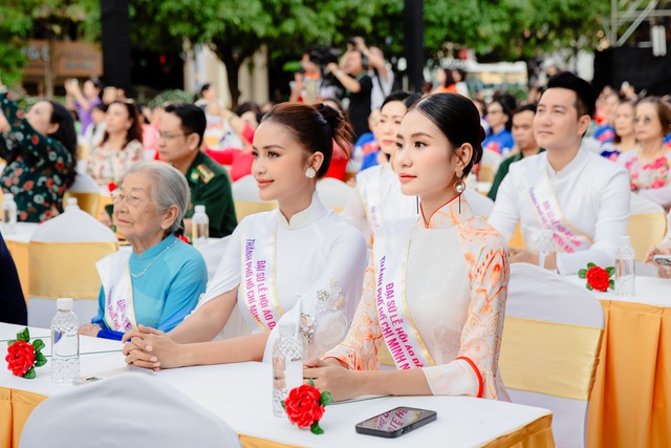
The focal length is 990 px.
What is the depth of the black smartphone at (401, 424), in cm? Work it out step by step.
Opposite edges: (355, 429), (436, 413)
True span parallel to the image plane ≈ 15.9 cm
Span in pixels = √((436 - 355)² + (429 - 413)²) = 83 px
Distance = focal length · true span / span in pixels = 990 · 15.9 / 83 = 189.7 cm
